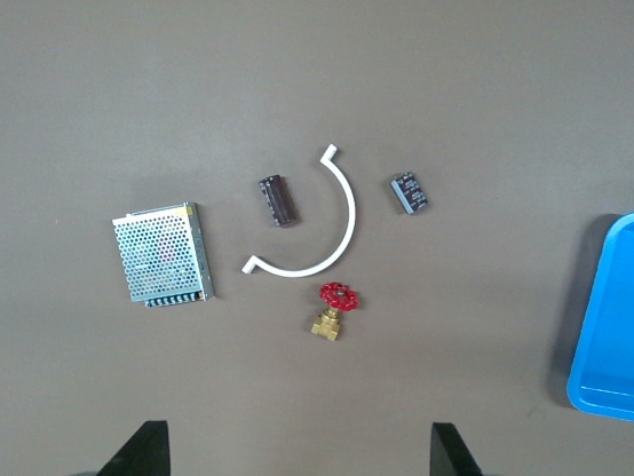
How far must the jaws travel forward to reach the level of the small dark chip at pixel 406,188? 39.4 cm.
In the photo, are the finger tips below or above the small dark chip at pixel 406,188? Below.
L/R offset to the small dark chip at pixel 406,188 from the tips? Right: 10.7 cm.
